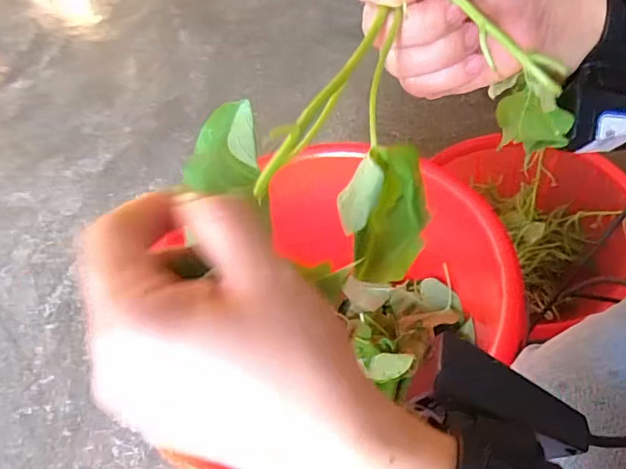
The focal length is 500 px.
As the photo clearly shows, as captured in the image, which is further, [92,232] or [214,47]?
[214,47]

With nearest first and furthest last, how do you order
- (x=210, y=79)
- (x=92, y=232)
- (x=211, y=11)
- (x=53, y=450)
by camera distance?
(x=92, y=232)
(x=53, y=450)
(x=210, y=79)
(x=211, y=11)

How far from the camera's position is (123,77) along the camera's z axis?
1351 mm

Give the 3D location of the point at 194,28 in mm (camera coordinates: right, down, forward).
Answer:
(-281, -507, 1402)

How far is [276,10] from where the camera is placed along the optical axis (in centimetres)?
139.7

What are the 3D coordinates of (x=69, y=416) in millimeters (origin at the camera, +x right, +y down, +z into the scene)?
(-357, 278, 798)

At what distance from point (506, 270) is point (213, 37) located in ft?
3.773

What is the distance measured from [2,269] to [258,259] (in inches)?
39.85

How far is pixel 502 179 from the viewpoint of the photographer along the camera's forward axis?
0.796 metres

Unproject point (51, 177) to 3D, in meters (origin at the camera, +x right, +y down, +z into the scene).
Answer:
(-0.521, -0.107, 1.158)

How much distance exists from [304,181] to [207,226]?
1.273ft

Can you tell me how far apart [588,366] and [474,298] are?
335mm

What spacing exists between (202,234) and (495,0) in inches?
7.07

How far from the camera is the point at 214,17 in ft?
4.708

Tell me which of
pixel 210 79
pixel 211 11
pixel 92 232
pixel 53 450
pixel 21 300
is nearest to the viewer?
pixel 92 232

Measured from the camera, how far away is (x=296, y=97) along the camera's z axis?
120.1 cm

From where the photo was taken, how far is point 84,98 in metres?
1.323

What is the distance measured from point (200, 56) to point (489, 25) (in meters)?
1.207

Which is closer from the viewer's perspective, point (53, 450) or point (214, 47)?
point (53, 450)

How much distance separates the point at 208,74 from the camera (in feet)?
4.193

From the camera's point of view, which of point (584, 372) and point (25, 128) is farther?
point (25, 128)

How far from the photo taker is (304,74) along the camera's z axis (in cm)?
123.6

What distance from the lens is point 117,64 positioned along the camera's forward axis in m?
1.376
